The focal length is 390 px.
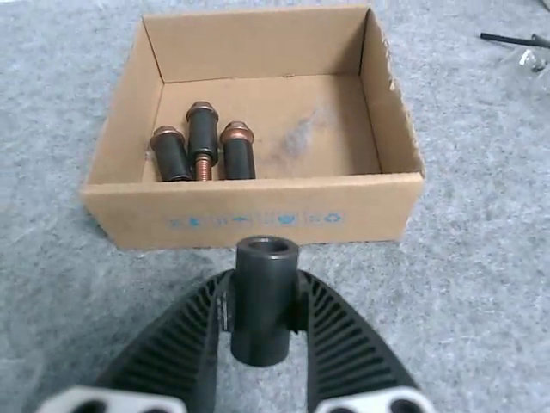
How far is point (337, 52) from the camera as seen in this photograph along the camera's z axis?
0.909ft

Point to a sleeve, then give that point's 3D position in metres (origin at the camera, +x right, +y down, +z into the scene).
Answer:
[264, 318], at (-0.006, 0.034, 0.118)

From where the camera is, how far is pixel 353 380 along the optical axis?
0.08m

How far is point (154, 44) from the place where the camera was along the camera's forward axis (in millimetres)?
265

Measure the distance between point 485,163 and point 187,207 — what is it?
0.591 feet

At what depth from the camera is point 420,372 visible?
0.551ft

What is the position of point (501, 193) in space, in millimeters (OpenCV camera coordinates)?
(125, -8, 225)

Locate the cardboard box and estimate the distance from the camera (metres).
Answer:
(258, 215), 0.183 metres

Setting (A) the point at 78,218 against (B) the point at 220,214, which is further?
(A) the point at 78,218

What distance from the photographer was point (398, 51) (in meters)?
0.31

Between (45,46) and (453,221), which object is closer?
(453,221)

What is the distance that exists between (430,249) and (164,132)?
0.17 m

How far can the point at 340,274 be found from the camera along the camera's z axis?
0.643 feet

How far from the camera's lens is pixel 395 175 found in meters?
0.17

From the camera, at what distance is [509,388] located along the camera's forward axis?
163mm

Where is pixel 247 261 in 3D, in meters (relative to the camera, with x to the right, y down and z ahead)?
(-0.011, 0.017, 0.117)

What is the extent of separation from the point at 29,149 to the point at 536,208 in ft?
1.03

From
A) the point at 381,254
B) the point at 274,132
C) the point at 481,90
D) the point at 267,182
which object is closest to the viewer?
the point at 267,182

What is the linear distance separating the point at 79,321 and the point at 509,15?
1.316 ft
